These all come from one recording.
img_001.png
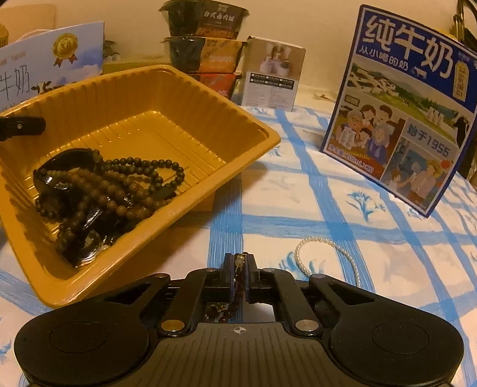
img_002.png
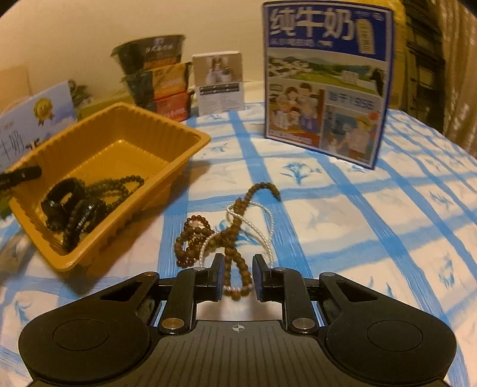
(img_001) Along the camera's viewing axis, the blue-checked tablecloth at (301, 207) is 237 millimetres out.
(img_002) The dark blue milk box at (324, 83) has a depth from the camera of 297 millimetres.
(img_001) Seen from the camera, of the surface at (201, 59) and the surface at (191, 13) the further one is the surface at (201, 59).
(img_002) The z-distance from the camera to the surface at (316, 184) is 293 millimetres.
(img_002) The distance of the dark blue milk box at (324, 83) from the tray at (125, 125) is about 349 millimetres.
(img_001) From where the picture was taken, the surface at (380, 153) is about 301 millimetres away.
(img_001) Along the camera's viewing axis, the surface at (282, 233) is 202 millimetres out.
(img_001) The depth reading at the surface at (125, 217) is 146 millimetres.
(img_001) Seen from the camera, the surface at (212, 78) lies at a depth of 455 millimetres.
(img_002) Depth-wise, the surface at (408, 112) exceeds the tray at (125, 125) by 629 millimetres.
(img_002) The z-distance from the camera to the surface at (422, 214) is 226 millimetres.
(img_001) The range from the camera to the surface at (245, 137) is 266 millimetres.
